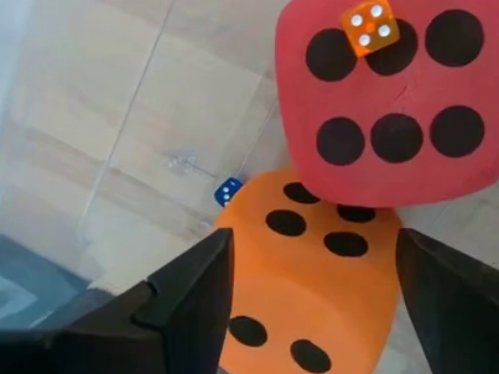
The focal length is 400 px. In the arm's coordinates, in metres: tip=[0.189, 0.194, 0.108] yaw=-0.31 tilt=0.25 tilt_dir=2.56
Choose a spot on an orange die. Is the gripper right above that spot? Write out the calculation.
Orange die: pixel (310, 285)
Where the gripper would land: (339, 196)
Offset right in the image ≈ -0.007 m
Offset up in the image ≈ -0.026 m
Image right, in the arm's axes = (cos(yaw), sin(yaw)) = (cos(-0.31), sin(-0.31)) = (0.952, -0.305)
Image up, in the arm's axes = (-sin(yaw), cos(yaw)) = (0.305, 0.952)
Move = offset right * image right + offset up * image up = -0.007 * (0.952, -0.305) + (-0.026) * (0.305, 0.952) = (-0.015, -0.023) m
Goal = tip + move = (0.189, 0.194) + (-0.015, -0.023) = (0.174, 0.171) m
Length of the move = sqrt((-0.015)^2 + (-0.023)^2) = 0.027 m
Lined up (within 0.02 m)? 0.027 >= 0.02, so no
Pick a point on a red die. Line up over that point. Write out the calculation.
Red die: pixel (399, 81)
Where the gripper would land: (339, 196)
Offset right in the image ≈ 0.017 m
Offset up in the image ≈ 0.042 m
Image right, in the arm's axes = (cos(yaw), sin(yaw)) = (cos(-0.31), sin(-0.31)) = (0.952, -0.305)
Image up, in the arm's axes = (-sin(yaw), cos(yaw)) = (0.305, 0.952)
Move = offset right * image right + offset up * image up = 0.017 * (0.952, -0.305) + 0.042 * (0.305, 0.952) = (0.029, 0.035) m
Goal = tip + move = (0.189, 0.194) + (0.029, 0.035) = (0.218, 0.229) m
Length of the move = sqrt(0.029^2 + 0.035^2) = 0.045 m
Lined up to begin with (within 0.02 m)? 0.045 >= 0.02, so no
